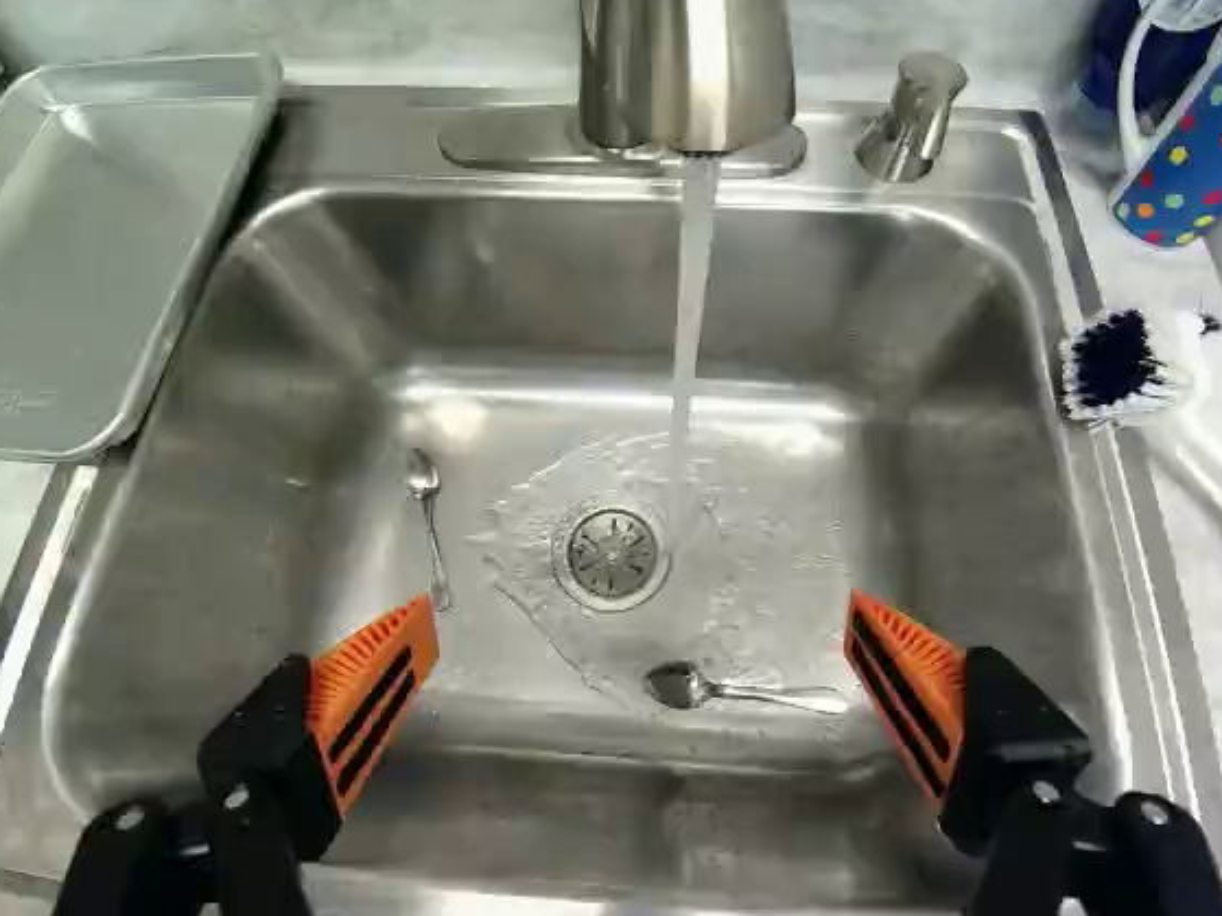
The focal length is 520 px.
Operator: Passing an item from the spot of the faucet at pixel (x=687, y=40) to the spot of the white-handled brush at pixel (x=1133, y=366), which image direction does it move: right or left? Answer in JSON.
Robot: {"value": "right"}
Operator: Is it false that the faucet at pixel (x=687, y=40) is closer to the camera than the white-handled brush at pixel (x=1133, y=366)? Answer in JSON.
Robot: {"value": "no"}
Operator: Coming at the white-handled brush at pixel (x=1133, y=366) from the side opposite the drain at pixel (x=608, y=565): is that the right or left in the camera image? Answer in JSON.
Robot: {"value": "right"}
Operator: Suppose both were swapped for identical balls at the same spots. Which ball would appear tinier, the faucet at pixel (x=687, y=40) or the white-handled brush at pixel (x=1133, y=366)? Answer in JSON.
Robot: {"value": "the white-handled brush"}
